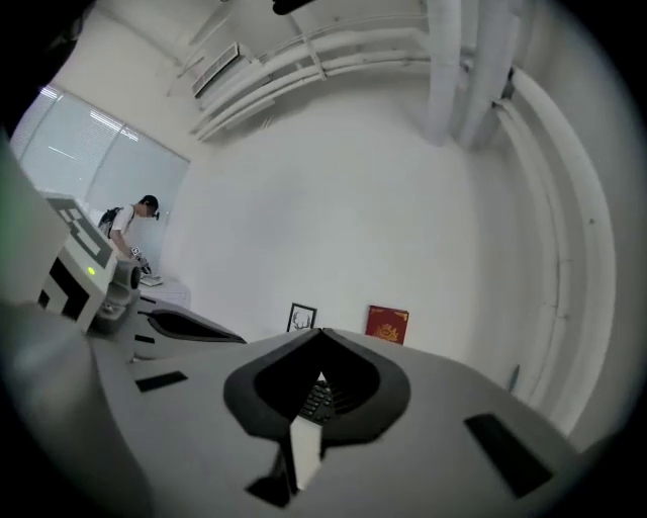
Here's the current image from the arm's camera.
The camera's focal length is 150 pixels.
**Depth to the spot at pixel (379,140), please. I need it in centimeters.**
Approx. 75.6 centimeters

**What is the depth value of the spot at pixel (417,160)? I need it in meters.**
Approx. 0.655 meters

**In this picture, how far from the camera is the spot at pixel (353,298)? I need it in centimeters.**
Approx. 67.7 centimeters

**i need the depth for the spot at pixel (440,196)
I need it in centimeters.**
Approx. 58.8 centimeters

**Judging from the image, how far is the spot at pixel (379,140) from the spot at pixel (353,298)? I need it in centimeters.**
Approx. 91.6 centimeters

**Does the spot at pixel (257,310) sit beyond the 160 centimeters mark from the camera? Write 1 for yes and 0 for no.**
0

